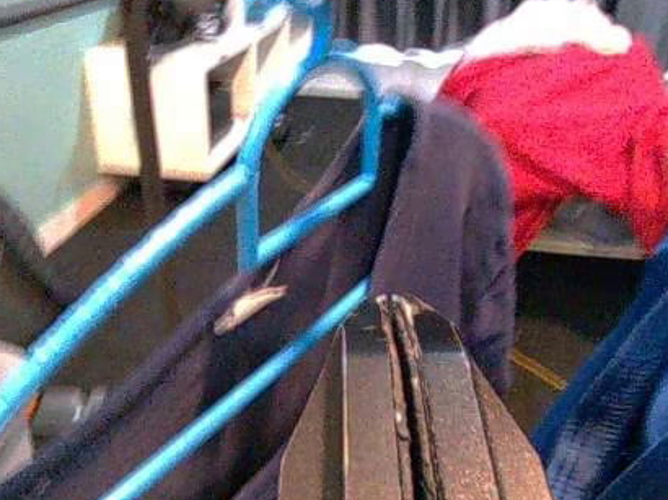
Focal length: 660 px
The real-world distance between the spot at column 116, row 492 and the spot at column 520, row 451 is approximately 15.2 cm.
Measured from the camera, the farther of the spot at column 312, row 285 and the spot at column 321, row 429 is the spot at column 312, row 285.
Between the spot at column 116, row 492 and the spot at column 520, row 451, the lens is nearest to the spot at column 520, row 451.
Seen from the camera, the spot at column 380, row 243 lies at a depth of 26.0 cm.
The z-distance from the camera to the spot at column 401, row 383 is 8.6 cm.
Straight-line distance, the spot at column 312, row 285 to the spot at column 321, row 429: 15.9 cm.
